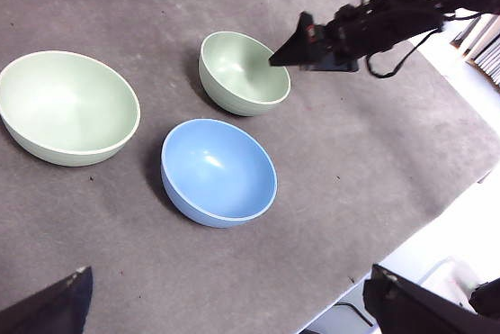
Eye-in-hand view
<question>Is 600 millimeters more than the distance from the fingertips to the blue bowl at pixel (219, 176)?</question>
<answer>Yes</answer>
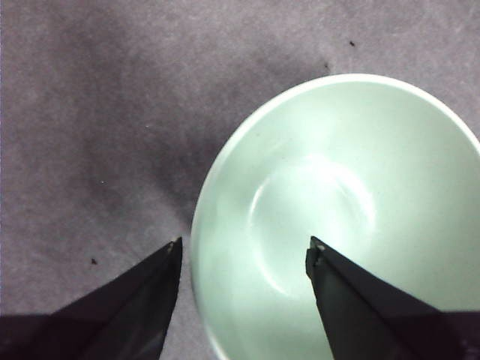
<question>Is 59 millimeters more than the distance from the fingertips to the pale green bowl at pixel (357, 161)?</question>
<answer>No</answer>
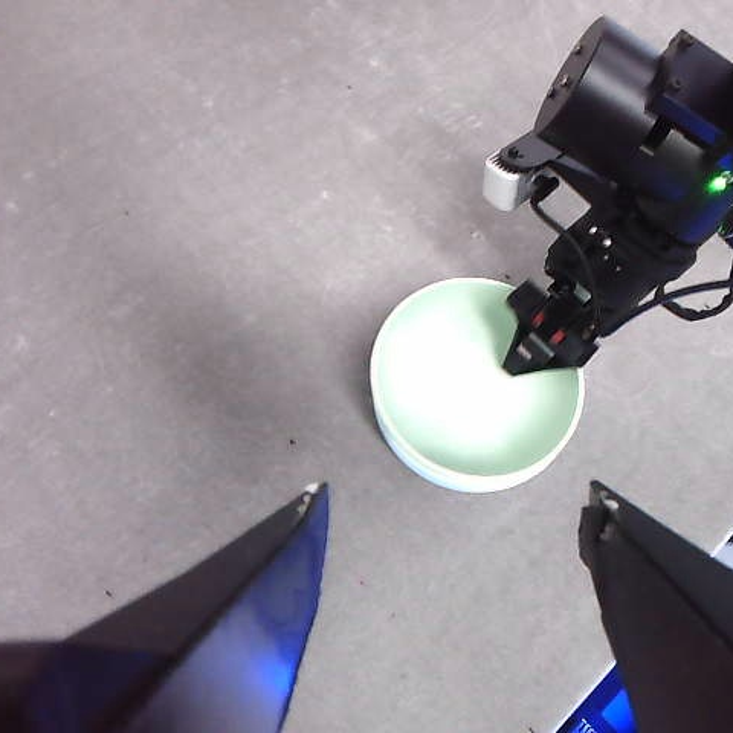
<question>Is 700 millimeters more than the distance from the fingertips to the pale green bowl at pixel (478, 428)?</question>
<answer>Yes</answer>
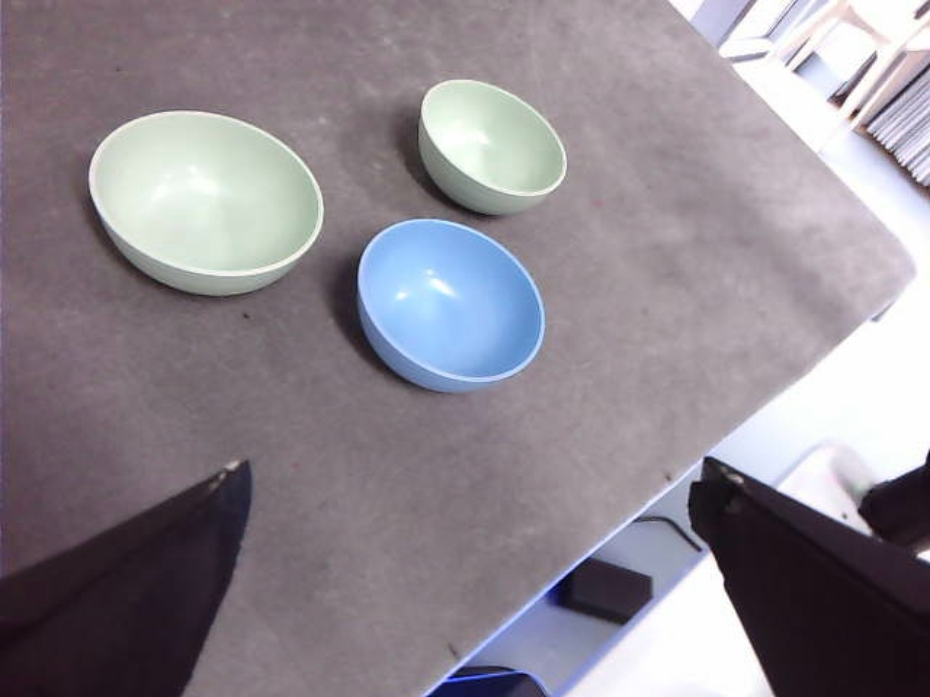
<question>Is 200 millimeters more than the distance from the fingertips to the blue bowl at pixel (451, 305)?</question>
<answer>No</answer>
